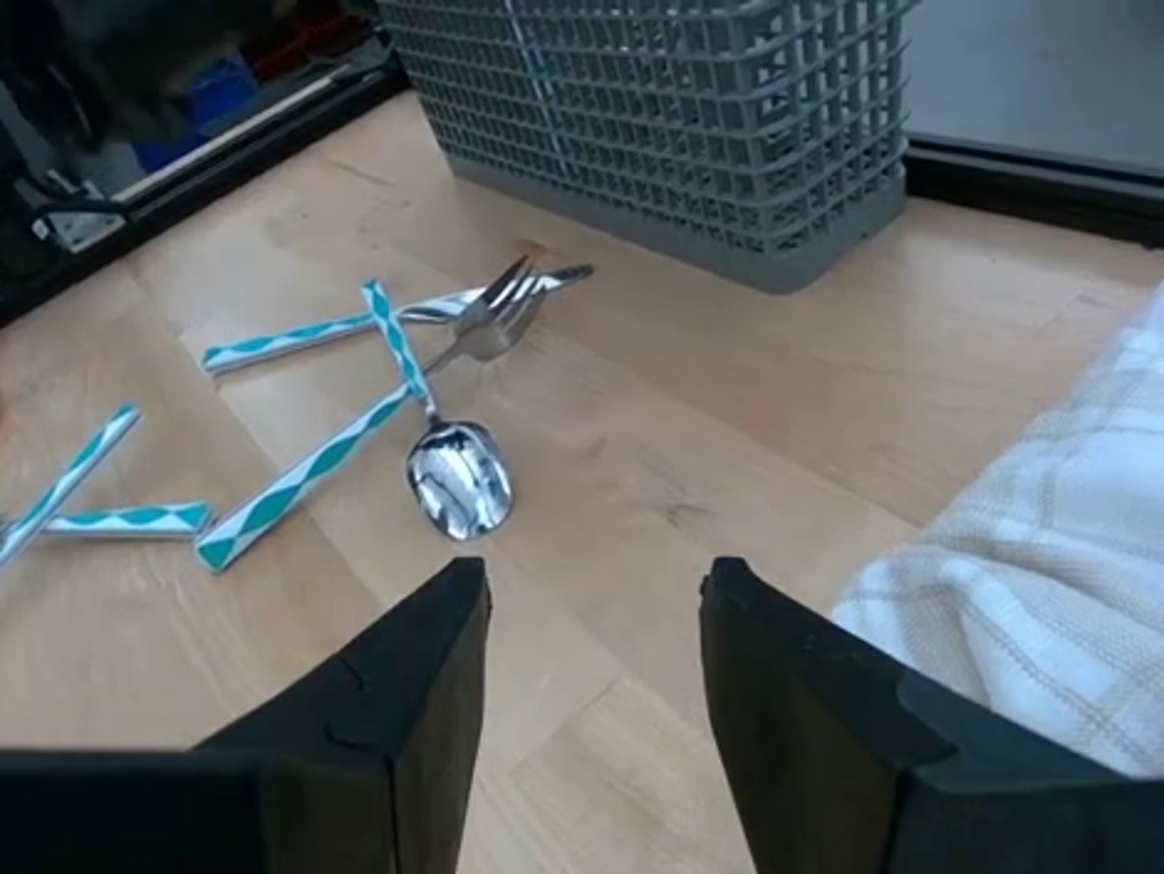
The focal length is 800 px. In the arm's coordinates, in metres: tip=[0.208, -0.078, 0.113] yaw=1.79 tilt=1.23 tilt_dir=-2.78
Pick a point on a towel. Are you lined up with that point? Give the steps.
Towel: at (1110, 595)
Spot straight below the gripper: below the picture
Gap right in the picture ≈ 0.092 m
Gap up in the picture ≈ 0.039 m
Picture right, in the arm's axes = (cos(yaw), sin(yaw)) = (cos(1.79), sin(1.79)) = (-0.217, 0.976)
Picture up, in the arm's axes = (-sin(yaw), cos(yaw)) = (-0.976, -0.217)
Move = gap right × picture right + gap up × picture up = 0.092 × (-0.217, 0.976) + 0.039 × (-0.976, -0.217) = (-0.058, 0.081) m
Target = tip + move = (0.208, -0.078) + (-0.058, 0.081) = (0.150, 0.003) m
Distance to move = √((-0.058)² + 0.081²) = 0.100 m
Lined up (within 0.02 m)? 0.100 ≥ 0.02, so no
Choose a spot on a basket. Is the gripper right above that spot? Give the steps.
Basket: at (677, 102)
Spot straight below the gripper: below the picture
Gap right in the picture ≈ 0.040 m
Gap up in the picture ≈ 0.264 m
Picture right, in the arm's axes = (cos(yaw), sin(yaw)) = (cos(1.79), sin(1.79)) = (-0.217, 0.976)
Picture up, in the arm's axes = (-sin(yaw), cos(yaw)) = (-0.976, -0.217)
Move = gap right × picture right + gap up × picture up = 0.040 × (-0.217, 0.976) + 0.264 × (-0.976, -0.217) = (-0.266, -0.018) m
Target = tip + move = (0.208, -0.078) + (-0.266, -0.018) = (-0.058, -0.096) m
Distance to move = √((-0.266)² + (-0.018)²) = 0.267 m
Lined up (within 0.02 m)? 0.267 ≥ 0.02, so no
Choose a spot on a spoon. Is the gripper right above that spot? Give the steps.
Spoon: at (459, 479)
Spot straight below the gripper: below the picture
Gap right in the picture ≈ -0.077 m
Gap up in the picture ≈ 0.154 m
Picture right, in the arm's axes = (cos(yaw), sin(yaw)) = (cos(1.79), sin(1.79)) = (-0.217, 0.976)
Picture up, in the arm's axes = (-sin(yaw), cos(yaw)) = (-0.976, -0.217)
Move = gap right × picture right + gap up × picture up = -0.077 × (-0.217, 0.976) + 0.154 × (-0.976, -0.217) = (-0.134, -0.109) m
Target = tip + move = (0.208, -0.078) + (-0.134, -0.109) = (0.074, -0.187) m
Distance to move = √((-0.134)² + (-0.109)²) = 0.173 m
Lined up (within 0.02 m)? 0.173 ≥ 0.02, so no
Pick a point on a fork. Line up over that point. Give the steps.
Fork: at (511, 288)
Spot straight below the gripper: below the picture
Gap right in the picture ≈ -0.058 m
Gap up in the picture ≈ 0.286 m
Picture right, in the arm's axes = (cos(yaw), sin(yaw)) = (cos(1.79), sin(1.79)) = (-0.217, 0.976)
Picture up, in the arm's axes = (-sin(yaw), cos(yaw)) = (-0.976, -0.217)
Move = gap right × picture right + gap up × picture up = -0.058 × (-0.217, 0.976) + 0.286 × (-0.976, -0.217) = (-0.267, -0.119) m
Target = tip + move = (0.208, -0.078) + (-0.267, -0.119) = (-0.059, -0.197) m
Distance to move = √((-0.267)² + (-0.119)²) = 0.292 m
Already lined up (within 0.02 m)? 0.292 ≥ 0.02, so no
